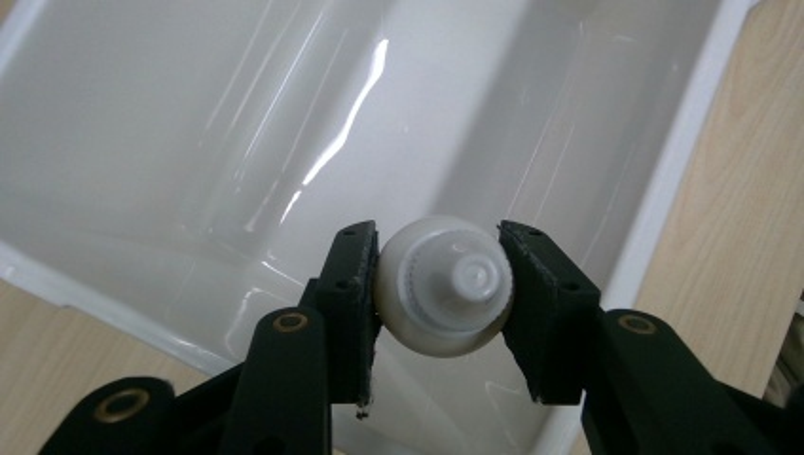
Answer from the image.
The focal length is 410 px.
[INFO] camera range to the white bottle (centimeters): 8.0
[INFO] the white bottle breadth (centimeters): 2.8
